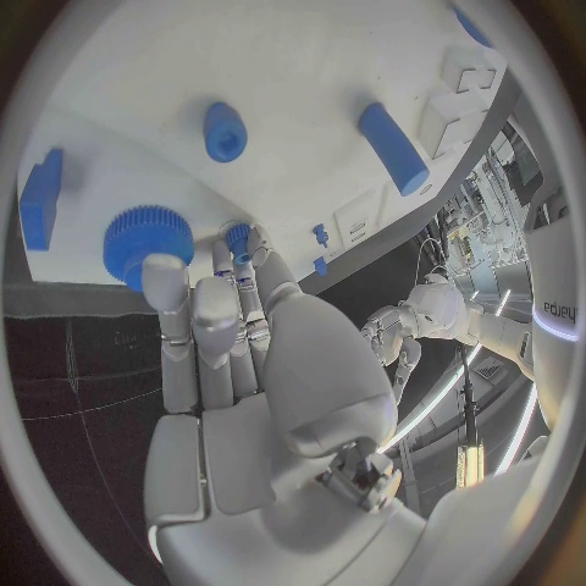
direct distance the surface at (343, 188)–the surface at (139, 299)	22.0 cm
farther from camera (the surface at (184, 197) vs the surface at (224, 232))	The surface at (224, 232)
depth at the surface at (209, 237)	11.3 cm
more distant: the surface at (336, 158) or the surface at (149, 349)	The surface at (149, 349)
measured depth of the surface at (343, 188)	12.4 cm
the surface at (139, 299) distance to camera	13.4 cm
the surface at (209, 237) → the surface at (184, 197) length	4.0 cm
